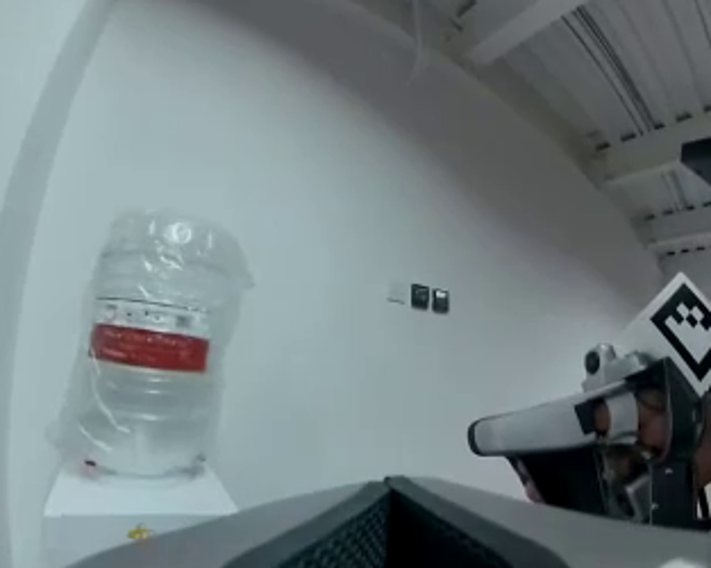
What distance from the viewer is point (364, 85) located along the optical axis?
4.646 feet

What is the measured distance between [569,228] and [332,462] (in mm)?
2335

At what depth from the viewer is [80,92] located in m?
0.74

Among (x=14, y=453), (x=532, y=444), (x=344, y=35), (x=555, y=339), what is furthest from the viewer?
(x=555, y=339)

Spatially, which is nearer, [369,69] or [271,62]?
[271,62]

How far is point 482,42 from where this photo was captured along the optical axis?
1.68 m

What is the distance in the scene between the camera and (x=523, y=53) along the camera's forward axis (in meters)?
1.95

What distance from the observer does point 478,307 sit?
158.4cm

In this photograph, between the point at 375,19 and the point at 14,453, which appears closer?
the point at 14,453

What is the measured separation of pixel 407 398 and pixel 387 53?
1572 mm

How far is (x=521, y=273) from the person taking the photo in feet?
6.13

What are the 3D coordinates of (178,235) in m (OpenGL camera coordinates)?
(-0.277, 0.084, -0.495)

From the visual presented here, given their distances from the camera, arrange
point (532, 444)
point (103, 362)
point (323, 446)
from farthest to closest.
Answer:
point (323, 446) > point (103, 362) > point (532, 444)

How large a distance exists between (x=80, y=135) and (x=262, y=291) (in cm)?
70.9

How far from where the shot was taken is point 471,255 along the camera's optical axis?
5.289 feet

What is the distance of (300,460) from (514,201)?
69.78 inches

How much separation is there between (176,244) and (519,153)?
2242mm

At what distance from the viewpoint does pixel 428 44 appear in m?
1.74

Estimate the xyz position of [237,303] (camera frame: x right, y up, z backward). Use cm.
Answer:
(-21.6, -3.4, -60.4)

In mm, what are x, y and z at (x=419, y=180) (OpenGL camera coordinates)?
(277, 438, -1484)

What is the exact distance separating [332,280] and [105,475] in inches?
34.01

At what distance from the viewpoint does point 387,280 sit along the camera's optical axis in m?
1.28

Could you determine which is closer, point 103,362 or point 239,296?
point 103,362
